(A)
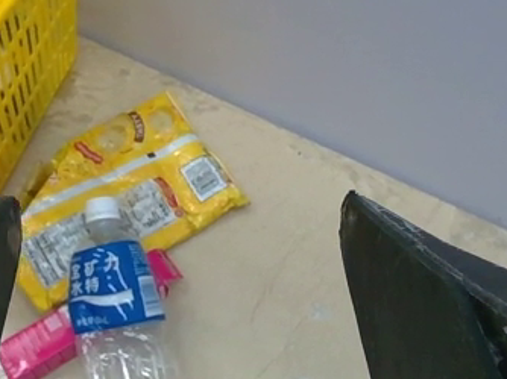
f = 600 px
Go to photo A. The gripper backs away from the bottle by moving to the right.
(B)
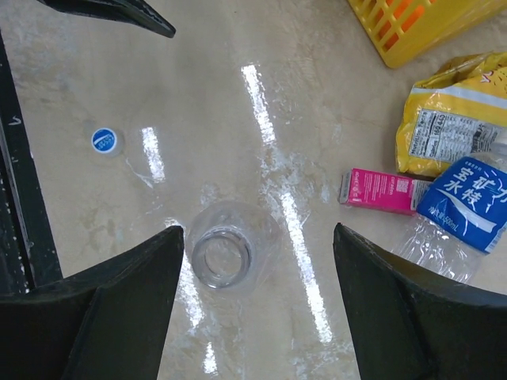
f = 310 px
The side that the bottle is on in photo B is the right.
